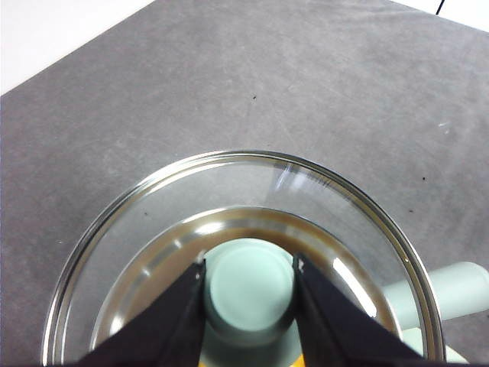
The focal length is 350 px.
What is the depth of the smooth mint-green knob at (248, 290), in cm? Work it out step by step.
Real size ~ 3.2 cm
Opposite edges: (248, 238), (248, 346)
Apparent size = 346 - 238 = 108 px
Depth = focal length * real size / apparent size = 350 * 3.2 / 108 = 10.4 cm
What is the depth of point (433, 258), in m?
0.36
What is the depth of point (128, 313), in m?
0.14
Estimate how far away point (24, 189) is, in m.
0.39
